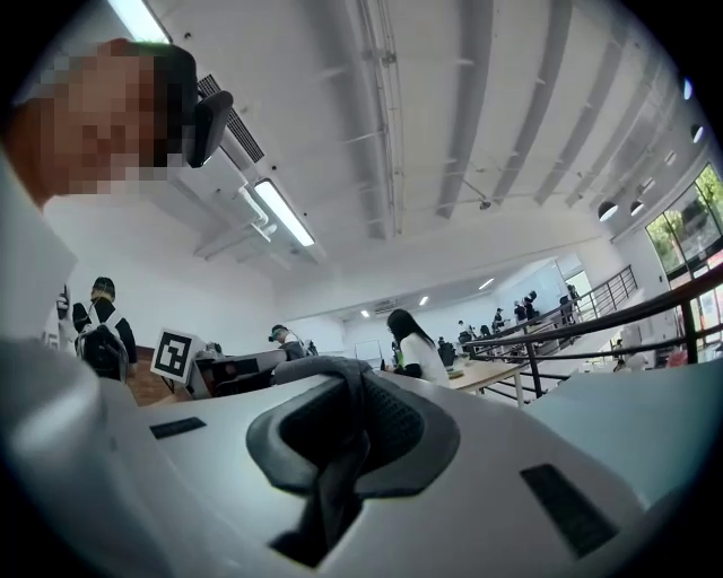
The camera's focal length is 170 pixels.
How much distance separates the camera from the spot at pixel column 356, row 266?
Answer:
334.9 cm
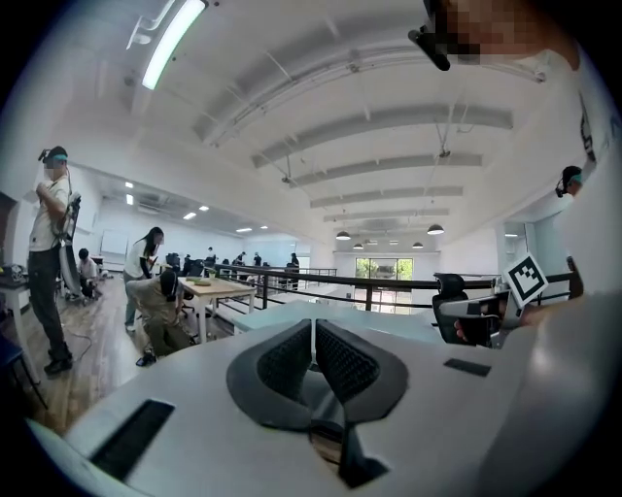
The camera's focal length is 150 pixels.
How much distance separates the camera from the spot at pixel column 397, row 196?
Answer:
429.9 cm
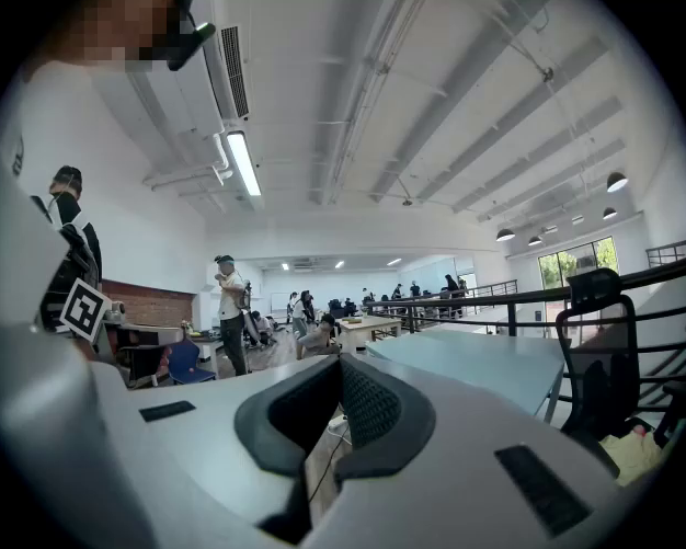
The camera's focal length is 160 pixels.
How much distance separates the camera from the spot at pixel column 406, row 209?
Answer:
426.5 cm
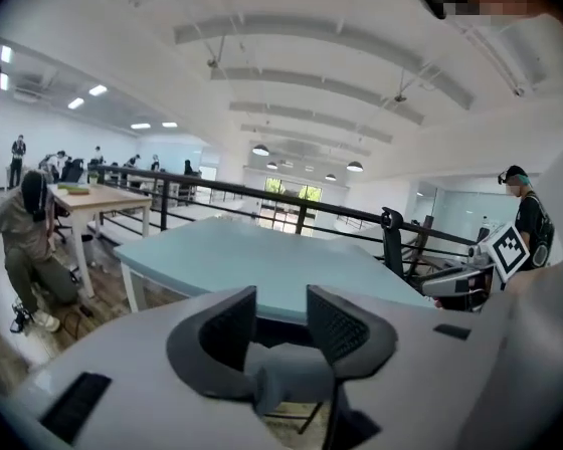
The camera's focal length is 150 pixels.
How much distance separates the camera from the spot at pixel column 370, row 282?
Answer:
58.8 cm
